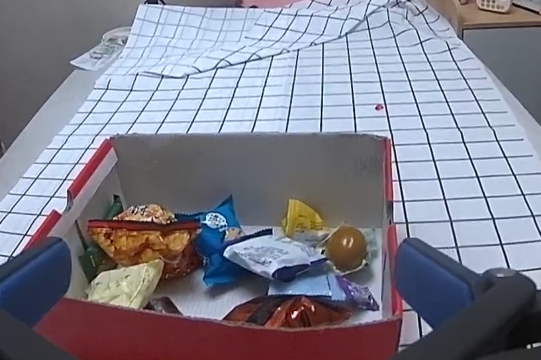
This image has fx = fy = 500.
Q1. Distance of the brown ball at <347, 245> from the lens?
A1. 43.4 centimeters from the camera.

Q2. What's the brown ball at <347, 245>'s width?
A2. I'd say 3.8 centimeters.

